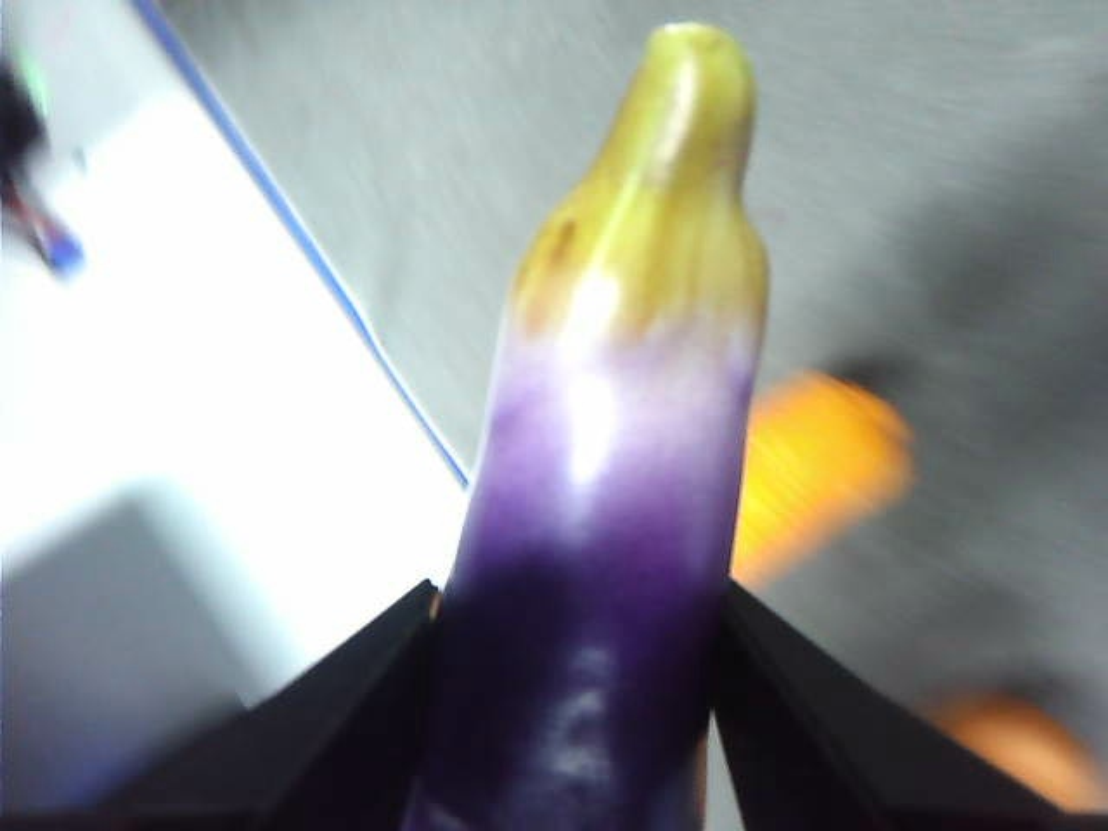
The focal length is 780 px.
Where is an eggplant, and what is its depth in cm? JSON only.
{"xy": [606, 520], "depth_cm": 9.2}
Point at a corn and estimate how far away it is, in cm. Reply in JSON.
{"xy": [821, 468], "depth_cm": 23.6}
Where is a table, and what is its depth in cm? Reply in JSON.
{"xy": [972, 191], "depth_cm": 25.8}
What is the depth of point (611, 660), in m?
0.090
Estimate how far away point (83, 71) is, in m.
0.307
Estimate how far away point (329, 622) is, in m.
0.314
